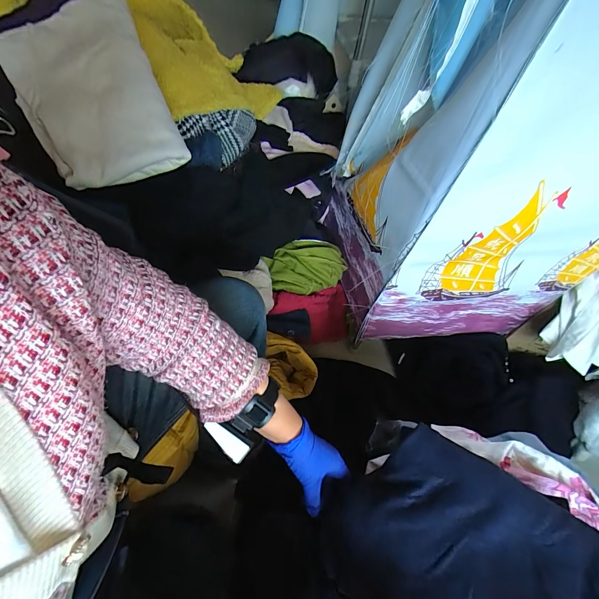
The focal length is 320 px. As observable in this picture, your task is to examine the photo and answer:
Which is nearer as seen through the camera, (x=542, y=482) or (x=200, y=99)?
(x=542, y=482)

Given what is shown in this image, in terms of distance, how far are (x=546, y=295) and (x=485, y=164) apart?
49.7 cm

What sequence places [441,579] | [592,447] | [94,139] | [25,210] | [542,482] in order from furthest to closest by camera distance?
[592,447] → [94,139] → [542,482] → [441,579] → [25,210]

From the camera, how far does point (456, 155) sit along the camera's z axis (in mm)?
454

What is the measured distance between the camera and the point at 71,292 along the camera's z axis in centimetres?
21.2

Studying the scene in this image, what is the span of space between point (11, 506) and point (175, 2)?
1.049 meters

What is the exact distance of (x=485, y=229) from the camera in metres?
0.545

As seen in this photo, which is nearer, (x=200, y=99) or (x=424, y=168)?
(x=424, y=168)

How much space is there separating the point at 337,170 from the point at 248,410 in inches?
26.43

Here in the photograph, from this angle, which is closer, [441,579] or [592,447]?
[441,579]

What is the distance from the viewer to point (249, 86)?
878mm

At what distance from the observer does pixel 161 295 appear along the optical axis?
0.316 m

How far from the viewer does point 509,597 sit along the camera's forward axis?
13.23 inches

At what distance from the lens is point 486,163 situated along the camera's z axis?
0.446 metres

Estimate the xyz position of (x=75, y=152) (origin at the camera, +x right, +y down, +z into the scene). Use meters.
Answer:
(-0.367, -0.241, 0.523)

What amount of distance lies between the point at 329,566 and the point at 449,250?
1.718 feet

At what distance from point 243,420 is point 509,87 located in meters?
0.507

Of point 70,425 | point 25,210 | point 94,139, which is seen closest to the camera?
point 25,210

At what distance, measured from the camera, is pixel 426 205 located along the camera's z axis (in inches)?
20.51

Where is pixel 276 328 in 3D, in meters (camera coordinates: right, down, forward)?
(-0.054, 0.069, 0.765)

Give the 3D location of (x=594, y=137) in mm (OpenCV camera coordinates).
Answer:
(371, -204, 408)

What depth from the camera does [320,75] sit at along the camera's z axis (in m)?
0.919

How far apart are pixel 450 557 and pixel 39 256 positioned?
0.484 metres
